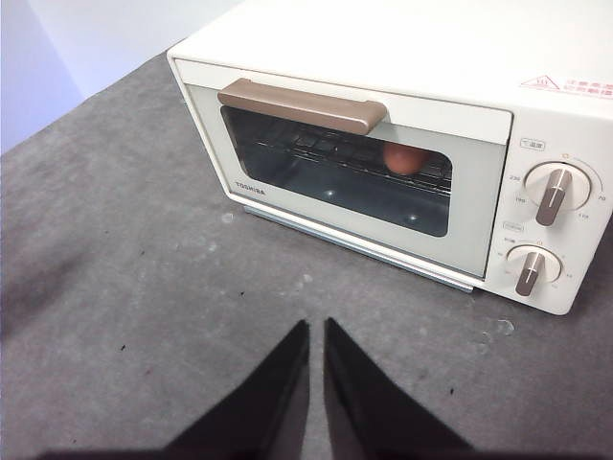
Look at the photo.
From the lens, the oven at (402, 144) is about 31 cm away.
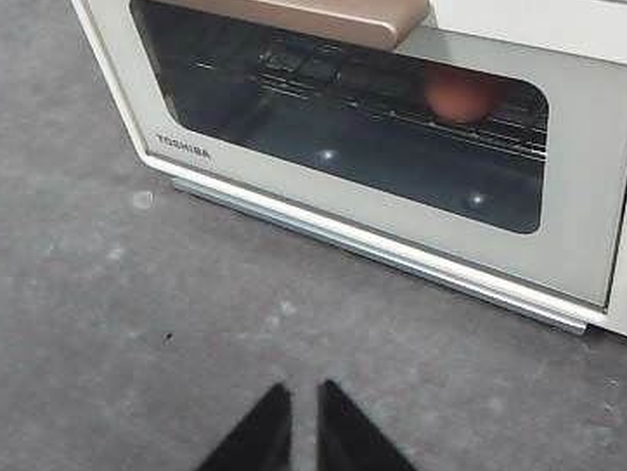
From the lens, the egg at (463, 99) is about 34 cm away.
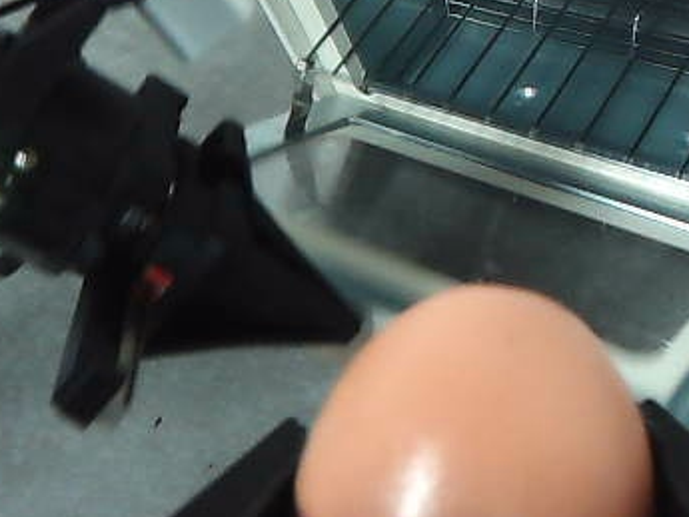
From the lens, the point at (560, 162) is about 44 cm away.
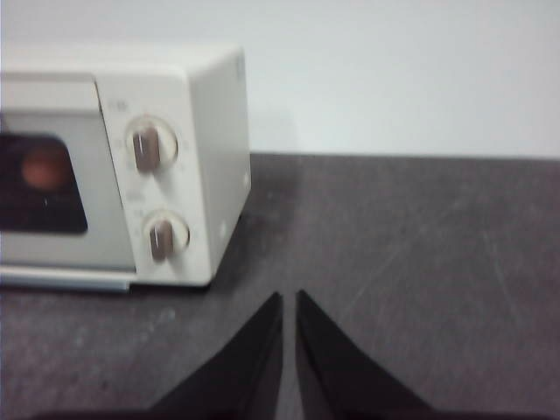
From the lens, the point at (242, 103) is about 43 cm away.
